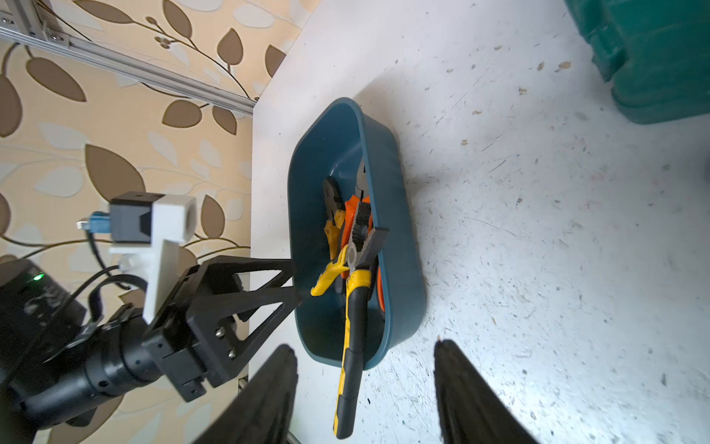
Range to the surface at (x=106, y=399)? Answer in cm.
Approximately 20.1 centimeters.
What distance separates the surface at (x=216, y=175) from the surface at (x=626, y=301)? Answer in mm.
Best guess: 818 millimeters.
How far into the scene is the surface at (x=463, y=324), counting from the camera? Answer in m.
Roughly 0.208 meters from the viewpoint.
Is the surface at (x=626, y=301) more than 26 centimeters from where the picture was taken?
nope
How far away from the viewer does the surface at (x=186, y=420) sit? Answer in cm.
Maybe 60.2 centimeters.
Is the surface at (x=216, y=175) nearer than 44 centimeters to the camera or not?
nope
